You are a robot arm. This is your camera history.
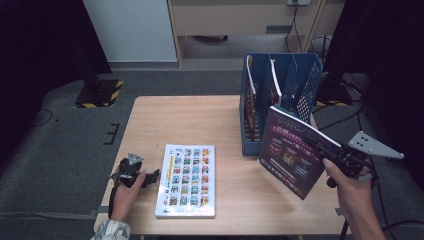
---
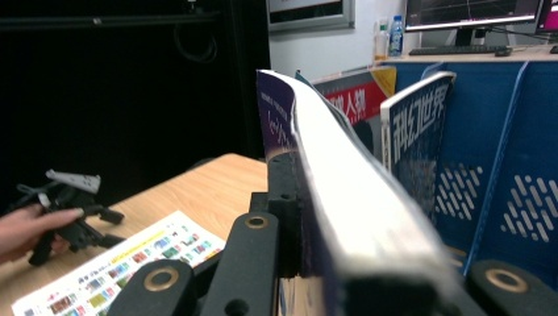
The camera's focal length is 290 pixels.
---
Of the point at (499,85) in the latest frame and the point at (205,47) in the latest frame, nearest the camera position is the point at (499,85) in the latest frame.
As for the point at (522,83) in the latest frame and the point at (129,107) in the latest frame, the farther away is the point at (129,107) in the latest frame.
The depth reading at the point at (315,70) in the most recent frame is 1.7m.
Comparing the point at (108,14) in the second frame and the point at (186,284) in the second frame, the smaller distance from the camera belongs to the point at (186,284) in the second frame.
